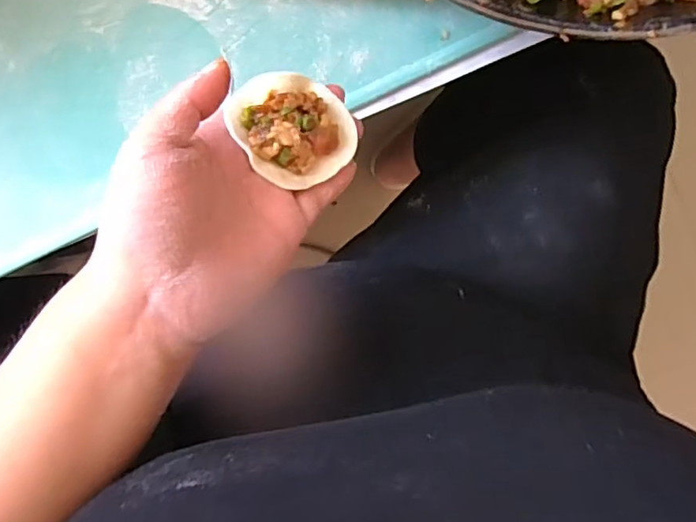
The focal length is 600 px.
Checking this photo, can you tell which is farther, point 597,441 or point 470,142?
point 470,142

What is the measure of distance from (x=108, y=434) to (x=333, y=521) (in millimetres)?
98

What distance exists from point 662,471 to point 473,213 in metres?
0.26

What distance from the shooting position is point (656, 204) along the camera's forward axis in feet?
1.61

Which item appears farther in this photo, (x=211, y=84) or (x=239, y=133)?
(x=239, y=133)

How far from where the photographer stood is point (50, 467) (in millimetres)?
224

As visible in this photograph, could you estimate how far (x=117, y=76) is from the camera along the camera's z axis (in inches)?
14.25

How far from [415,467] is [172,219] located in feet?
0.40

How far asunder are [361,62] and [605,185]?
20.1 centimetres

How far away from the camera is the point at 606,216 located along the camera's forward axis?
451 mm

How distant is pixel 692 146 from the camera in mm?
499

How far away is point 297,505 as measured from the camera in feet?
0.63

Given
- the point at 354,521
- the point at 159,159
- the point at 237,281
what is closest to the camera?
the point at 354,521

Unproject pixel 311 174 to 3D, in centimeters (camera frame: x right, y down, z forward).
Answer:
(-1.8, -4.2, 28.2)

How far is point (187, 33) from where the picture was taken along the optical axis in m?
0.37

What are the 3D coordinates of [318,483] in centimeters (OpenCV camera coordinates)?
(-1.0, 7.1, 20.1)

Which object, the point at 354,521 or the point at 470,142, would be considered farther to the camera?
the point at 470,142

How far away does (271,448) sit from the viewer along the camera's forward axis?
0.724 feet

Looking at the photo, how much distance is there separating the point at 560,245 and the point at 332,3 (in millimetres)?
227

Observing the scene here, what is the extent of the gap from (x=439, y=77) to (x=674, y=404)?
1.048 feet

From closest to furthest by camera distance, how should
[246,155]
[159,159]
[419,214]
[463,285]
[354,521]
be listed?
[354,521] → [159,159] → [246,155] → [463,285] → [419,214]

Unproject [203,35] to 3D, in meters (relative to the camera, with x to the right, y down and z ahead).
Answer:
(-0.094, -0.147, 0.370)

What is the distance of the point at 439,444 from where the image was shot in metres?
0.22
